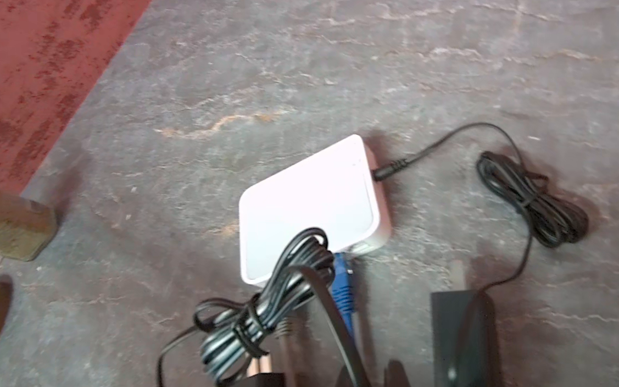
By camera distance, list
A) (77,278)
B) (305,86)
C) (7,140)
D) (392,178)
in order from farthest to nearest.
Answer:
(7,140) > (77,278) > (305,86) > (392,178)

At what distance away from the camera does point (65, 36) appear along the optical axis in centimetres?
59.5

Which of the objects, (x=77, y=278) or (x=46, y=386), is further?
(x=77, y=278)

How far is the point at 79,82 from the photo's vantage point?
0.625 m

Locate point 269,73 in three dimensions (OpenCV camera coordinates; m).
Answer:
(-0.036, -0.110, 0.366)

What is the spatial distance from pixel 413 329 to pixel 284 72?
24.6 centimetres

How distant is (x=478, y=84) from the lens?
0.770ft

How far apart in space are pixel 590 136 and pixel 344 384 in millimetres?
192

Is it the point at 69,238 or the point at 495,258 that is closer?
the point at 495,258

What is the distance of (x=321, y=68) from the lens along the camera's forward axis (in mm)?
328

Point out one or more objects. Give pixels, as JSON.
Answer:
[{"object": "black power cable", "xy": [329, 310]}]

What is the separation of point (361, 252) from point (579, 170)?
0.441ft

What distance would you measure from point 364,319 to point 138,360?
0.195 meters

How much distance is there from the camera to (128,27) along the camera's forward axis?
644 millimetres

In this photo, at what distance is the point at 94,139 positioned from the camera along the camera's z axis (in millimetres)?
511

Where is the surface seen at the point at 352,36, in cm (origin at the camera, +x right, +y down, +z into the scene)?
(4.0, -13.1, 32.0)

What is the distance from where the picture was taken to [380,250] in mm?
235

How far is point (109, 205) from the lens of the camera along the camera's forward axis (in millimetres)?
431
